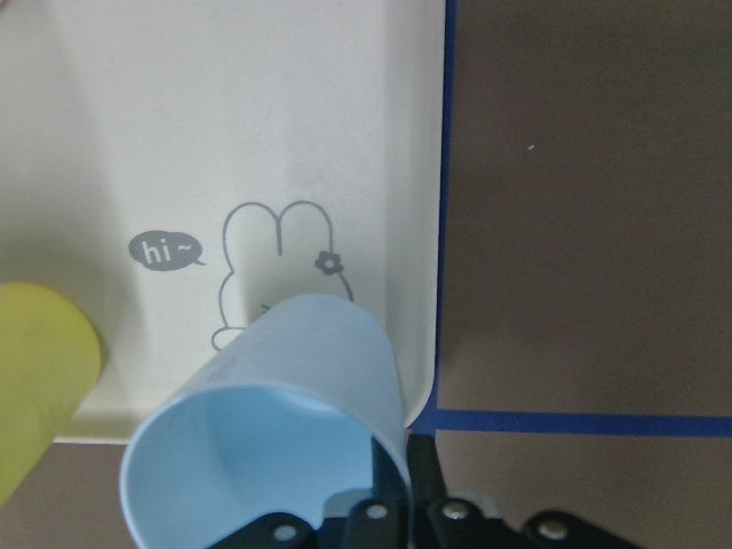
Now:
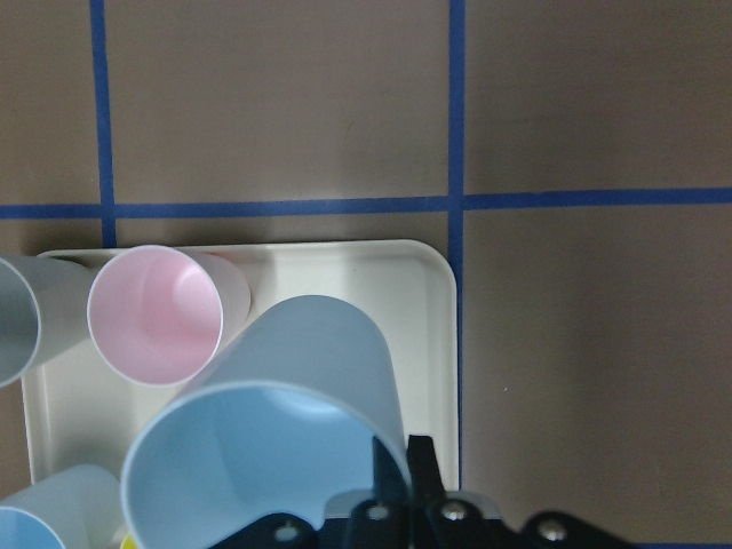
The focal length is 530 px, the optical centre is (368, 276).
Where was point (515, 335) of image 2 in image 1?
[561, 33]
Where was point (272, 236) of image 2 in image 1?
out of view
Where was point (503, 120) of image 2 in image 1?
out of view
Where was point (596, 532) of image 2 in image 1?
on the gripper
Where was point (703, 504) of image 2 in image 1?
out of view
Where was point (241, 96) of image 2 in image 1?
out of view
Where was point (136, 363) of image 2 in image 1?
out of view
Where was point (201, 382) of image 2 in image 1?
moved
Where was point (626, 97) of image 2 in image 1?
out of view
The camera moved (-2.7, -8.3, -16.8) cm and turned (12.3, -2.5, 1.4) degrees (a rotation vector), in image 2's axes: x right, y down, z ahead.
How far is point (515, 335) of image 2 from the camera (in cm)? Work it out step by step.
Match in image 1: (561, 33)
Lens distortion: small
Without the rotation = (561, 33) rotated by (-12.3, 2.5, -1.4) degrees = (568, 153)
Shift in y = 153 - 335 = -182 px
Pixels from centre = 153 - 276 = -123 px
Depth = (focal length * move down - pixels from centre * move ahead) / shift = (530 * (-8.3) - (-123) * (-16.8)) / (-182) = (-4399 - 2066.4) / (-182) = -6465.4 / (-182) = 35.5 cm
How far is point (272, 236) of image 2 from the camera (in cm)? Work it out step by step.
Match in image 1: out of view, so can't triangulate
Estimated depth ~ 36.1 cm
